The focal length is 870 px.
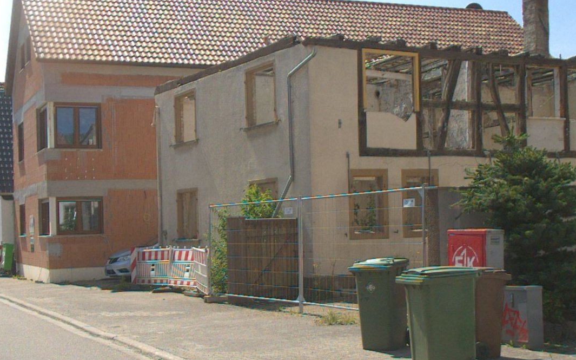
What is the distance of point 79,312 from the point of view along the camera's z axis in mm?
17849

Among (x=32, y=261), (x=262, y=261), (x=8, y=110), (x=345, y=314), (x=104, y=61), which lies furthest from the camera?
(x=8, y=110)

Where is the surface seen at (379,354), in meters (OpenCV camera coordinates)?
(1.07, 1.95, 10.31)

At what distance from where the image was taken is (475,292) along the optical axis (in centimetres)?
863

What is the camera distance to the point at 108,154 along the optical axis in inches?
1145

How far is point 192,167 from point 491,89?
27.9ft

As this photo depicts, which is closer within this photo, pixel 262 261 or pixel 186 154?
pixel 262 261

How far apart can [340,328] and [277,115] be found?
7745mm

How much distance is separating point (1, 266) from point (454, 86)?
21958 mm

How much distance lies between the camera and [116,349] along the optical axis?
38.9 ft

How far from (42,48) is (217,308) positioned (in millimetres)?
14743

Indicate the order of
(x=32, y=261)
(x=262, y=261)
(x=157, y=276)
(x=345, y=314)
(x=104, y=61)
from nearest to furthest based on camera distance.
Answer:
(x=345, y=314), (x=262, y=261), (x=157, y=276), (x=104, y=61), (x=32, y=261)

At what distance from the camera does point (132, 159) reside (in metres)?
29.4

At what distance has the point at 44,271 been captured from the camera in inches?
1134

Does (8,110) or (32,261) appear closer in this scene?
(32,261)

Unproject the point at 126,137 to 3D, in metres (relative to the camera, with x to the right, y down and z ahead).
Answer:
(-5.45, -1.39, 29.36)

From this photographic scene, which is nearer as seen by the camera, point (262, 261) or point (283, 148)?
point (262, 261)

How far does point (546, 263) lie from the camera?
38.2 ft

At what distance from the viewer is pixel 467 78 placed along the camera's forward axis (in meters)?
21.5

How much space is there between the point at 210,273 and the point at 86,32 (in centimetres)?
1440

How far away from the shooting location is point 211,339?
12554 millimetres

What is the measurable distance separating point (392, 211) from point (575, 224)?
8442 millimetres

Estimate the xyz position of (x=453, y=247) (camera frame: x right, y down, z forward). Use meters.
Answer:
(2.20, 0.86, 11.86)
